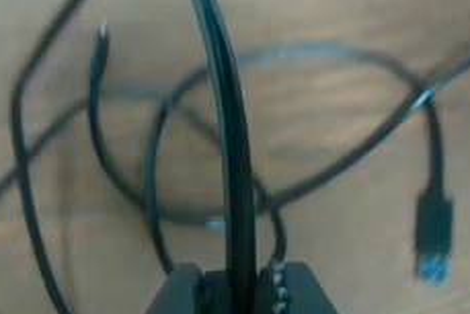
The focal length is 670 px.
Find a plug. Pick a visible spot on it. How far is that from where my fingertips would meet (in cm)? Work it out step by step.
Where the fingertips would meet: pixel (236, 302), depth: about 9.5 cm
Plug: pixel (436, 206), depth: about 31.7 cm
Ahead = object depth - fingertip depth = 31.7 - 9.5 = 22.2 cm
Right of the fingertips: about 9.3 cm
Down from the fingertips: about 3.3 cm
Straight-line distance = sqrt(ahead^2 + right^2 + down^2) = sqrt(22.2^2 + 9.3^2 + 3.3^2) = 24.3 cm
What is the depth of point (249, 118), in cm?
33.7
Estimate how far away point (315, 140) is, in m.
0.333
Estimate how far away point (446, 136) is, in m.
0.337
